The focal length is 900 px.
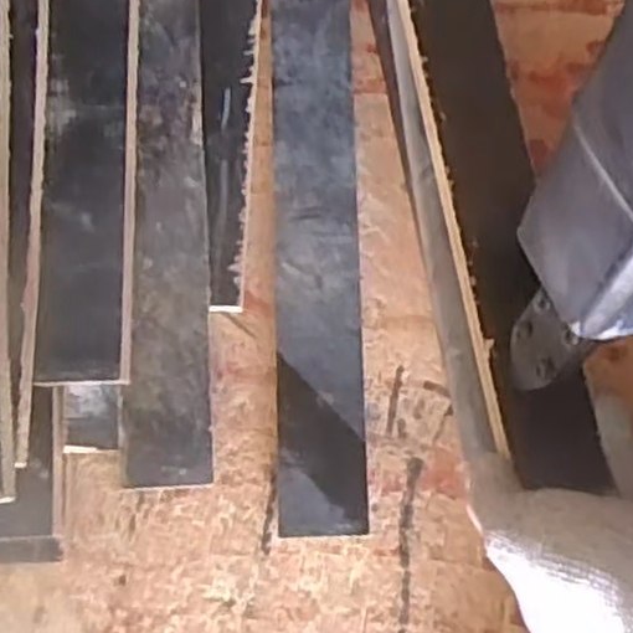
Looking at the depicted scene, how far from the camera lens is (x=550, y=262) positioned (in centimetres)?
32.1

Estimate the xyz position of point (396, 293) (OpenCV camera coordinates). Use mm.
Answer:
(45, -13, 506)

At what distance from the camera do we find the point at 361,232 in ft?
1.669

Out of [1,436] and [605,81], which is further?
[1,436]

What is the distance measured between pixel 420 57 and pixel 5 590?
1.158 ft

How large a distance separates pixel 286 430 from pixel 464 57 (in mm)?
213

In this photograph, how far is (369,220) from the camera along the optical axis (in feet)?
1.673

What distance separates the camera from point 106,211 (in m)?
0.452

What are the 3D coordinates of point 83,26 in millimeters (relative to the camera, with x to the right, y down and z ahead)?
(-123, -153, 467)

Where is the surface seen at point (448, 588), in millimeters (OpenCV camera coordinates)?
(69, 142, 481)

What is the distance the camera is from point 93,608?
47.6cm

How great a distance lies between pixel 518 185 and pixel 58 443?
0.871 feet

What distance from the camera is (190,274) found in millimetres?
474

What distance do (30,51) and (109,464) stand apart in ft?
0.732

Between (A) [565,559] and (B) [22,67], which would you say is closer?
(A) [565,559]

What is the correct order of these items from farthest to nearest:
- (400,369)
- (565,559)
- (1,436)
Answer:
(400,369)
(1,436)
(565,559)

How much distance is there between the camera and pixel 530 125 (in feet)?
1.699

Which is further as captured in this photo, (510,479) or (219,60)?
(219,60)

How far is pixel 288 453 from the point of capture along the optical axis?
473 mm

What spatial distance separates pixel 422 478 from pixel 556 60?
253mm

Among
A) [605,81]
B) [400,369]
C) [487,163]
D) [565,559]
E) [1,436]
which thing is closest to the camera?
[605,81]

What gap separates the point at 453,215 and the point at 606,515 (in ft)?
0.534

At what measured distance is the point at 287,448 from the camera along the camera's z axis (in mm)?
473
